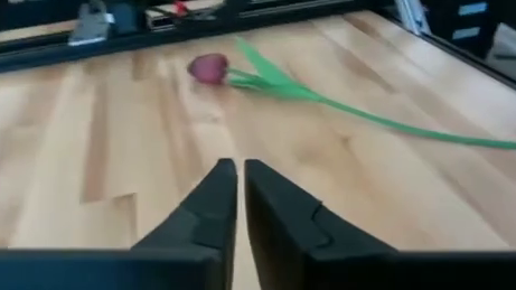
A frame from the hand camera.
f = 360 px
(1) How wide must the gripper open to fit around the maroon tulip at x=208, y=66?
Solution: 3.2 cm
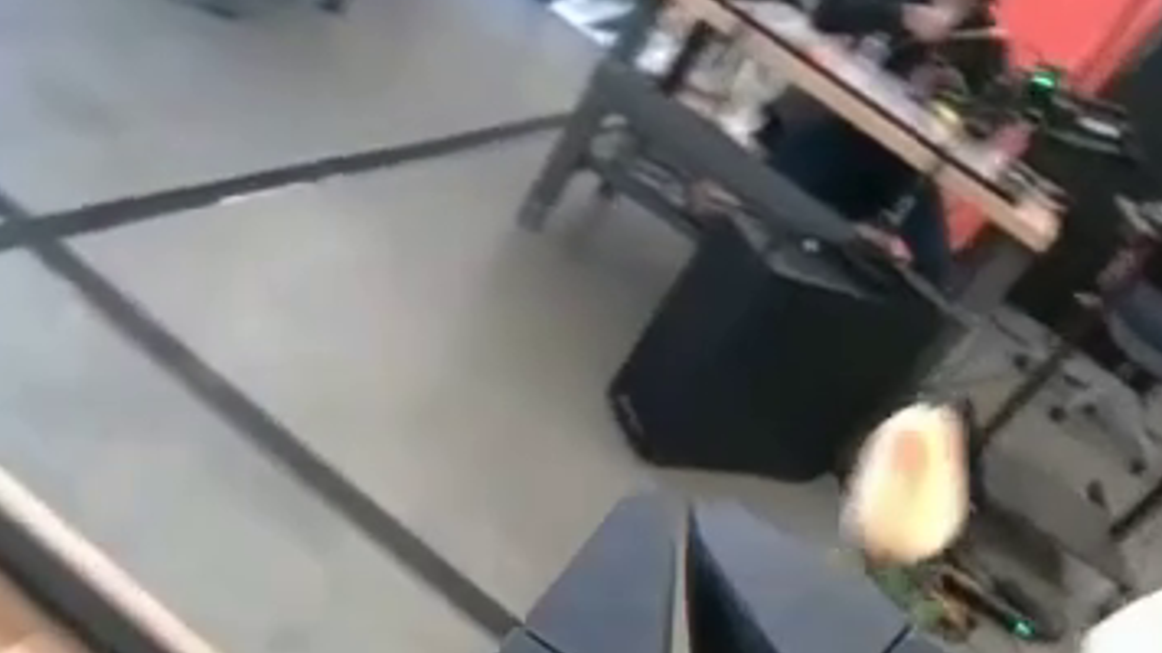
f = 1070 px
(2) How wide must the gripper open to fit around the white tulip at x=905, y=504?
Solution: 3.6 cm
